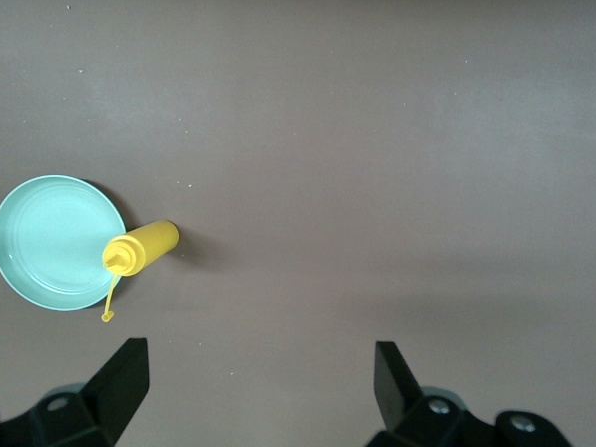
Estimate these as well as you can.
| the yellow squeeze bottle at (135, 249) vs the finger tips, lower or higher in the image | higher |
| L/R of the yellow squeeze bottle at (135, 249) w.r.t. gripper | left |
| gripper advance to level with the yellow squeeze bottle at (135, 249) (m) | 0.277 |
